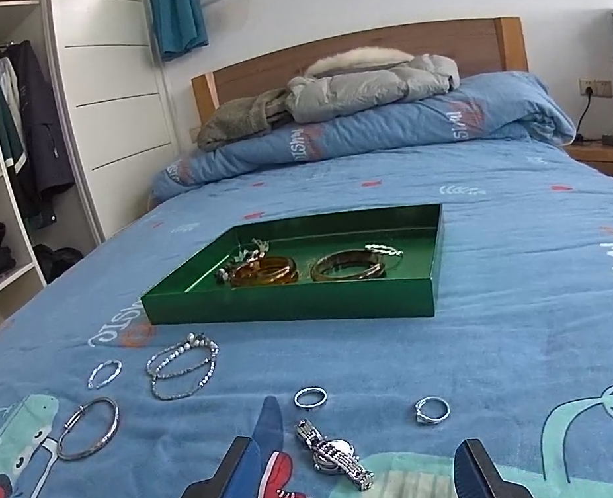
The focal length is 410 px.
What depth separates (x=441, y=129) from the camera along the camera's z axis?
50.62 inches

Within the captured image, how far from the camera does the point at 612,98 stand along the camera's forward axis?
146.4 cm

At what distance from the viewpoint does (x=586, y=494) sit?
131 millimetres

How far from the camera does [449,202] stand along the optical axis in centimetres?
62.3

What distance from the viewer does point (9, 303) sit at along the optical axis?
4.777ft

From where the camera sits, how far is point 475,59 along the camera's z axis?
1573 millimetres

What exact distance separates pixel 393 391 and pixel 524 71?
5.904 feet

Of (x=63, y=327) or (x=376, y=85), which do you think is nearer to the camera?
(x=63, y=327)

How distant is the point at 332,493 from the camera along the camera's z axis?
18.1 cm

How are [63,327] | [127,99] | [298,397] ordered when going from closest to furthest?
1. [298,397]
2. [63,327]
3. [127,99]

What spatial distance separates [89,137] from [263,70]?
0.859 meters

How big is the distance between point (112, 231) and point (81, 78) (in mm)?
734

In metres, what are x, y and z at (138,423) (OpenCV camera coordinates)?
(-0.133, 0.126, 0.274)

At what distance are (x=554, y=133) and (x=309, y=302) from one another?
1288 mm

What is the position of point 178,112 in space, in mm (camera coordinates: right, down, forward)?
(-720, -787, 2124)

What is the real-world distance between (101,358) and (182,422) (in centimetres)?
18.7

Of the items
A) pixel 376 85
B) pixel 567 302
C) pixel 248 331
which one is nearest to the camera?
pixel 567 302

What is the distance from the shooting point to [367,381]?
0.254 metres

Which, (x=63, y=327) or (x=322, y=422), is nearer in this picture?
(x=322, y=422)

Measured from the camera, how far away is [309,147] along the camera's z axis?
1.409 meters

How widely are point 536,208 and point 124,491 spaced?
1.947 ft

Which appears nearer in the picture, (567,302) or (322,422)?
(322,422)

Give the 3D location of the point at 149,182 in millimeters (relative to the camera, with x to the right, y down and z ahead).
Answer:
(-793, -365, 1956)
